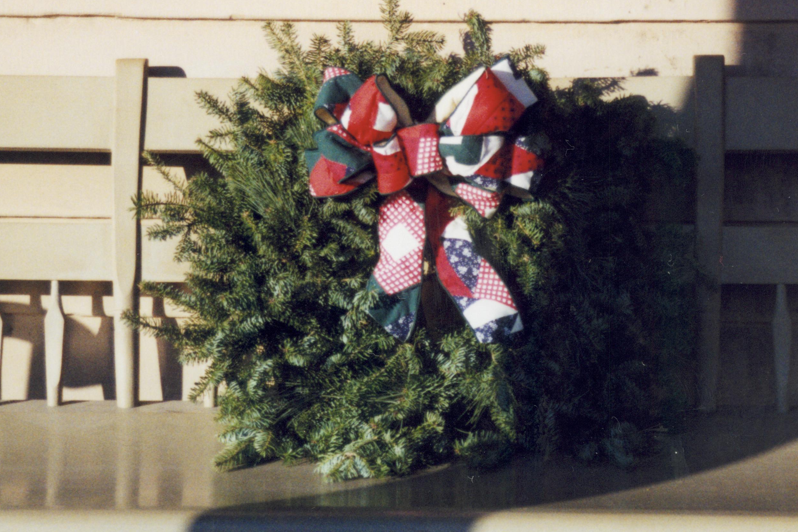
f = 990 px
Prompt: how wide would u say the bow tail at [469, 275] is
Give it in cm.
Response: 5.6 cm

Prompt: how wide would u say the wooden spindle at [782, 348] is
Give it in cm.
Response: 2.1 cm

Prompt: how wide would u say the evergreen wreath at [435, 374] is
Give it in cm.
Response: 63.2 cm

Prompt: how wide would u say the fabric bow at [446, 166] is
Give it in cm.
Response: 25.6 cm

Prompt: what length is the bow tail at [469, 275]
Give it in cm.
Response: 18.9 cm

